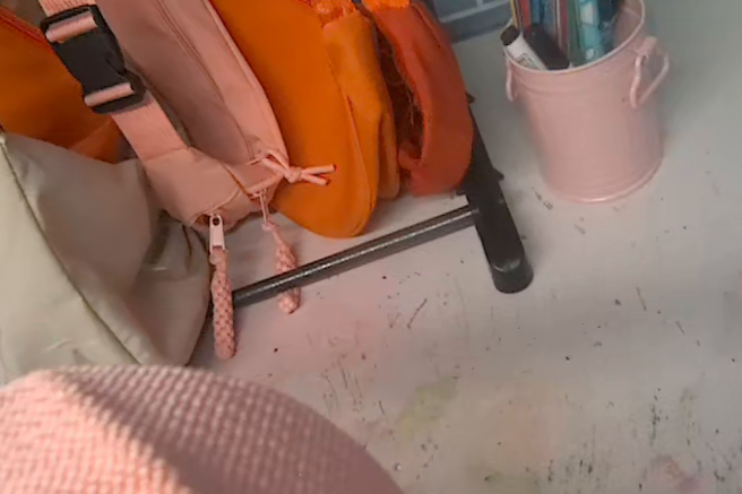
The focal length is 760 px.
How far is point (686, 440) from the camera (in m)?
0.426
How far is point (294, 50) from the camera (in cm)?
59.8
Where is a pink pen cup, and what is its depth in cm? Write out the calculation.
Location: (589, 109)
Edges: (529, 137), (666, 76)
Span in pixels = √((666 - 529)² + (137 - 76)²) = 150 px
Actual span ≈ 9.8 cm
Distance from the camera = focal length × actual span / span in pixels = 760 × 9.8 / 150 = 49.7 cm
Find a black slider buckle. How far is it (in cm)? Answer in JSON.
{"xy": [77, 28], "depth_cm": 47.9}
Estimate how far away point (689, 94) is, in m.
0.588
